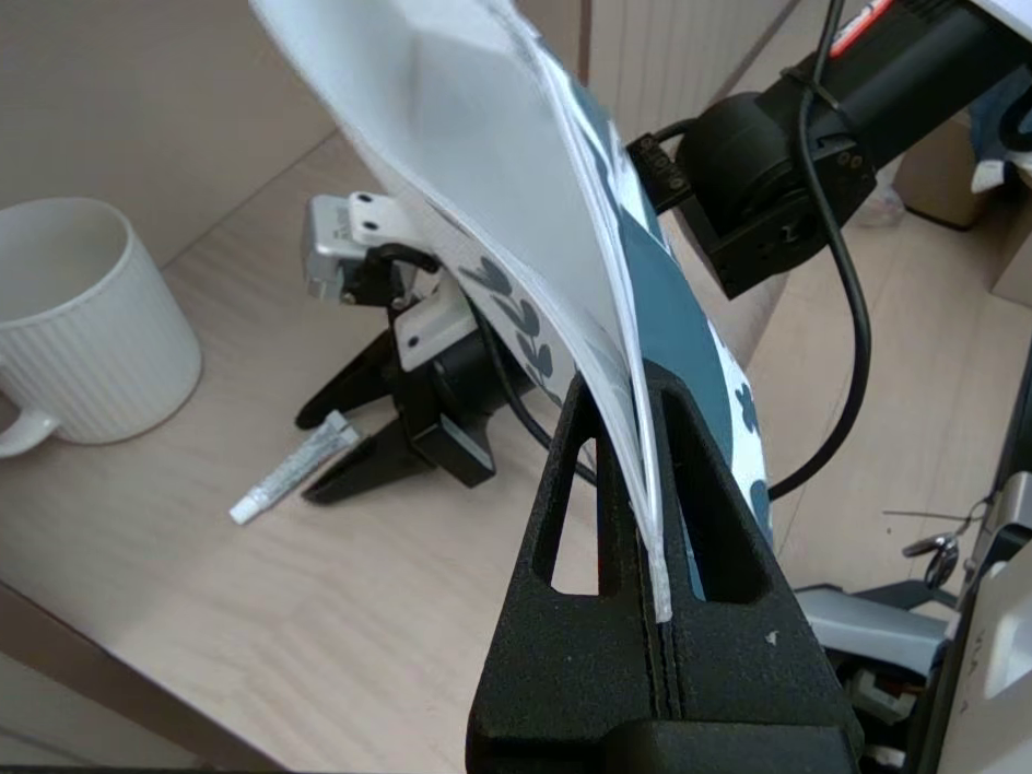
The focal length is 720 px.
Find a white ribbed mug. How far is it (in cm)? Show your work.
Position in the image: (40, 285)
Endpoints: (38, 201), (73, 442)
Size in the image = sqrt((73 - 38)^2 + (442 - 201)^2) = 244 px
True size ≈ 12.8 cm
Distance from the camera = focal length * true size / size in the image = 720 * 12.8 / 244 = 37.8 cm
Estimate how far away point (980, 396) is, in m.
1.325
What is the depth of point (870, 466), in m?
1.222
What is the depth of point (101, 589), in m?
0.334
